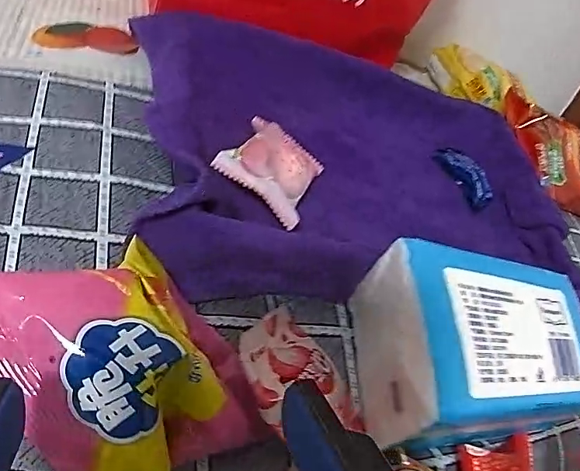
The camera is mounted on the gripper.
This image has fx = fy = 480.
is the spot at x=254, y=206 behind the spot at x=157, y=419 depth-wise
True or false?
true
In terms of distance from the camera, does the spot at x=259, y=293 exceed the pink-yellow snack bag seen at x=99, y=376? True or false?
true
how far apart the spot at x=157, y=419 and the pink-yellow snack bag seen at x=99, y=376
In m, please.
0.022
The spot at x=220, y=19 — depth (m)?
0.332
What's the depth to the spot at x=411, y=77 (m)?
0.514
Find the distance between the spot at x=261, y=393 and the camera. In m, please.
0.177
